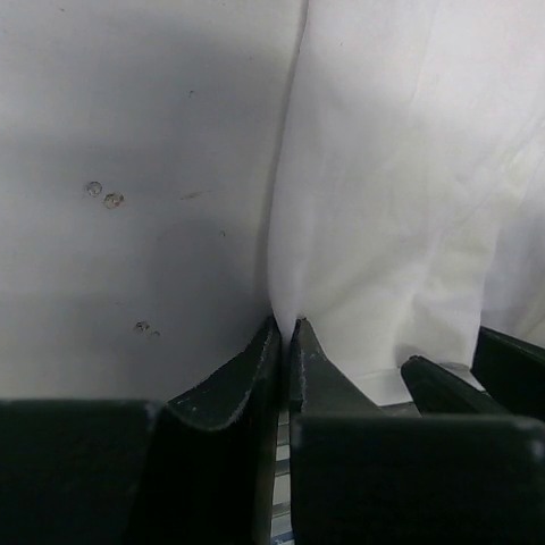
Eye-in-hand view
In the approach direction, what's the distance between the fingertips and the white cloth at (x=466, y=152)? Round it.
Answer:
Only counting the approach direction, the white cloth at (x=466, y=152) is forward of the fingertip plane by 4 cm.
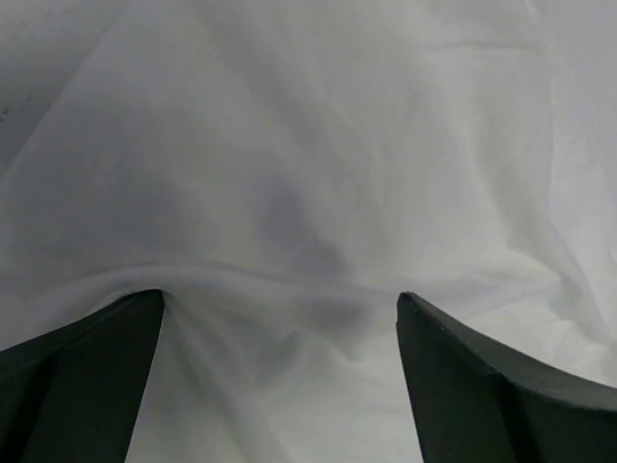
In the approach direction, what's the distance between the fingertips and the white cloth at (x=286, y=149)? Round it.
Answer:
Only counting the approach direction, the white cloth is forward of the fingertip plane by 4 cm.
